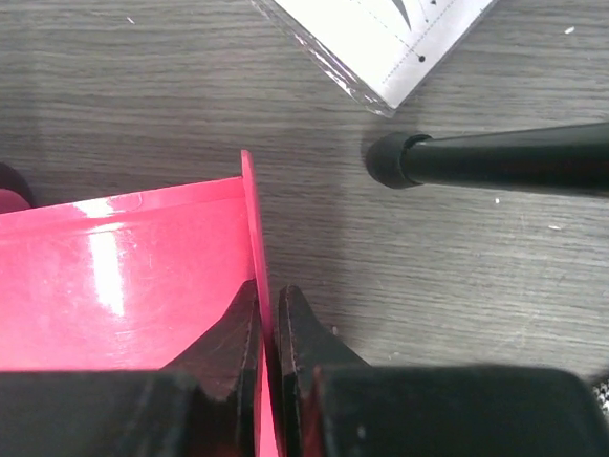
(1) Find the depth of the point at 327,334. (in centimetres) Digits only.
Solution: 9.8
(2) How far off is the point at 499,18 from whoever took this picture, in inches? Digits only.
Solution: 6.0
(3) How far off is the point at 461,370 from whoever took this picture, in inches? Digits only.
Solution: 1.4
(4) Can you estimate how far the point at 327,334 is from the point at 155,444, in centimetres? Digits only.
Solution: 7.0
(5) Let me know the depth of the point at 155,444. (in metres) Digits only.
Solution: 0.030
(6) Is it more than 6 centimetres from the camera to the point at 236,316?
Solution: yes
